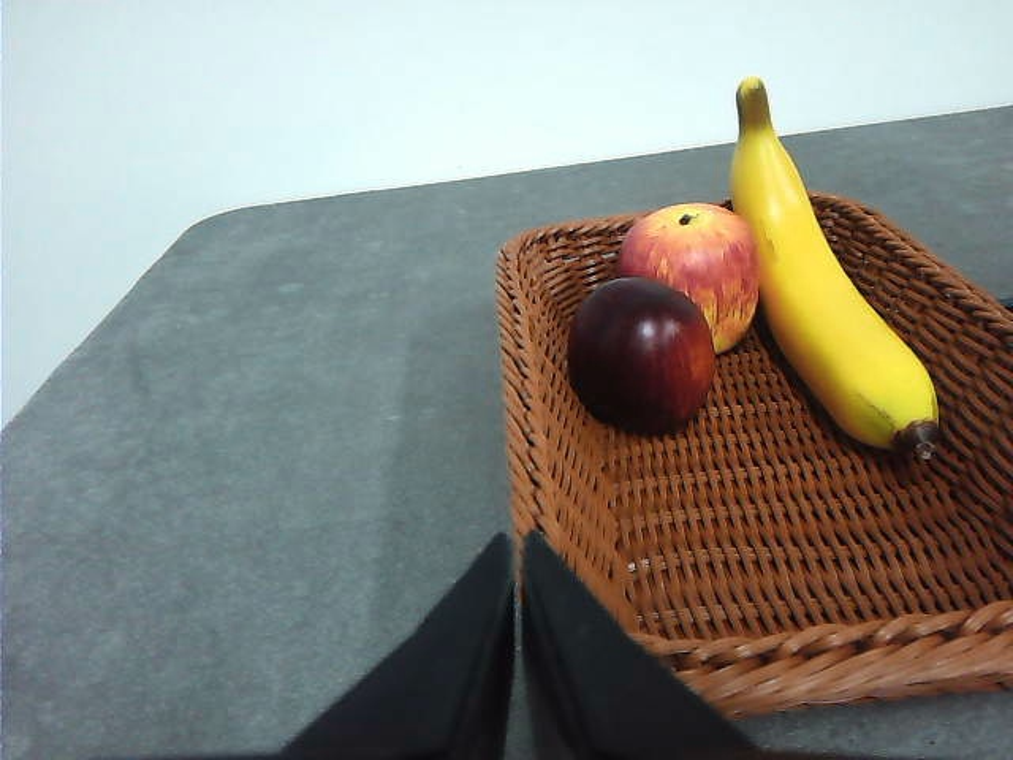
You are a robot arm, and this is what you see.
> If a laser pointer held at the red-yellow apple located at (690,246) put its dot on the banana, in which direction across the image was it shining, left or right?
right
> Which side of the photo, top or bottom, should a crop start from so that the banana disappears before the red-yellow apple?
bottom
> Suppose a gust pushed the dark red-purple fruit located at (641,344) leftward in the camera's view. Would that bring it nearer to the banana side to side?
no
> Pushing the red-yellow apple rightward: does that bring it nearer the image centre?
no
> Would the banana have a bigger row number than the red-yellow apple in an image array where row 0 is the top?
yes
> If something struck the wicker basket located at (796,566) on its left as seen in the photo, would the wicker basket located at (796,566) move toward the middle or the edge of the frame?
the edge
